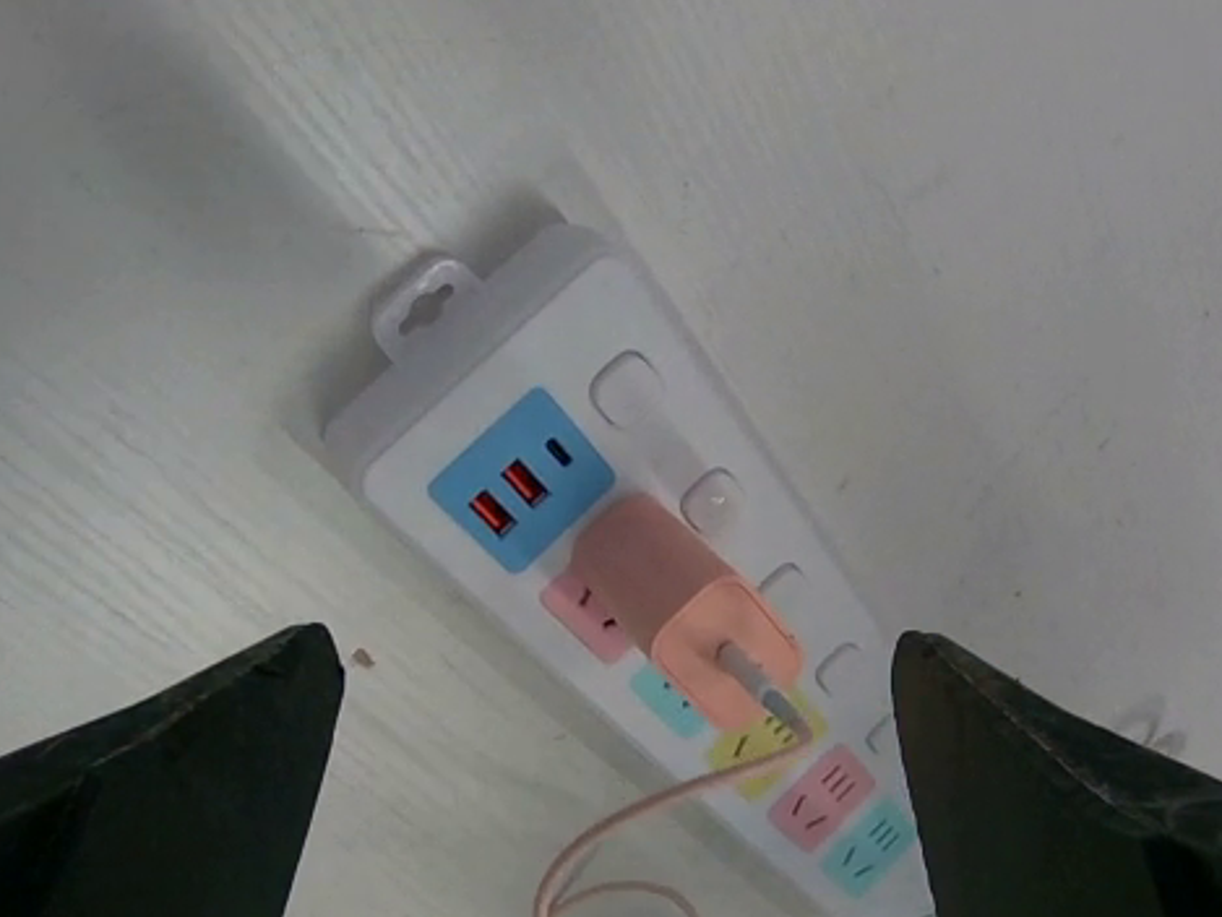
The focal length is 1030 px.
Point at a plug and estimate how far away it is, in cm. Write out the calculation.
Location: (663, 582)
Edges: (644, 651), (729, 566)
Apparent size = sqrt((729 - 644)^2 + (651 - 566)^2) = 120 px
True size: about 2.5 cm
Distance = focal length * true size / apparent size = 1030 * 2.5 / 120 = 21.5 cm
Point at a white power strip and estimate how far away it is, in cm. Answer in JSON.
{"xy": [558, 392], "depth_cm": 22.5}
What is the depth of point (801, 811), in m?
0.33
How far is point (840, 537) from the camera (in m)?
0.33
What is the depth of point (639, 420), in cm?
23.7
